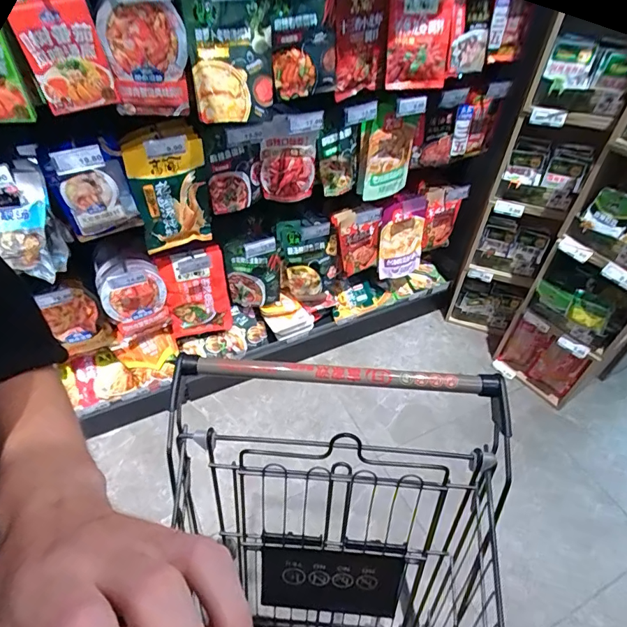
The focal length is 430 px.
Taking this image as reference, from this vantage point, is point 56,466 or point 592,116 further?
point 592,116

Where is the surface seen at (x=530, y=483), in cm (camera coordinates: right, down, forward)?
(69.0, 54.3, 137.1)

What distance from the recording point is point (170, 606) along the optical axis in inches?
5.76

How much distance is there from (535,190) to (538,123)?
22.2 cm

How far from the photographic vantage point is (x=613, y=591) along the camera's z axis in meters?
1.158

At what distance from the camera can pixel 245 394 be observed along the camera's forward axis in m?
1.546

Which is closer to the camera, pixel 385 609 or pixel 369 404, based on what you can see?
pixel 385 609

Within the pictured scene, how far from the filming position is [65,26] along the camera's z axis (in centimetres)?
77.6

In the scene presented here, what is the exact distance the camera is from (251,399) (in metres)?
1.537

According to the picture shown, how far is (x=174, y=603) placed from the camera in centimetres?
14.7

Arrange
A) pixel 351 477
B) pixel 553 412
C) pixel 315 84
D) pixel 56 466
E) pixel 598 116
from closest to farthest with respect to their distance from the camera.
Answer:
pixel 56 466 → pixel 351 477 → pixel 315 84 → pixel 598 116 → pixel 553 412

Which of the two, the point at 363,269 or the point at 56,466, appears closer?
the point at 56,466

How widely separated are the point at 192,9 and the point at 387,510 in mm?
1298

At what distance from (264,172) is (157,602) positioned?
121.8 centimetres

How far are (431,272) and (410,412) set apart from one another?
0.608 m

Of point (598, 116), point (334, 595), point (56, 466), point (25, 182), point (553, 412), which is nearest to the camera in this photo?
point (56, 466)

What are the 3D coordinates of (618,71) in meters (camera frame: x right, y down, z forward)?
(0.771, -0.611, 1.098)

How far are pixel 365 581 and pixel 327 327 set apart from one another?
102.6 centimetres

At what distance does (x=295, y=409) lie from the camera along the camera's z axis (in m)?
1.502

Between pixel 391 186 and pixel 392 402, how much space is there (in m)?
0.755

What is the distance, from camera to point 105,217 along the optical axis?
1.086 meters

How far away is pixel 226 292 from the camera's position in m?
1.417

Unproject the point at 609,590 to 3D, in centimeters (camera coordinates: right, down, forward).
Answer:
(79.4, 74.3, 115.8)
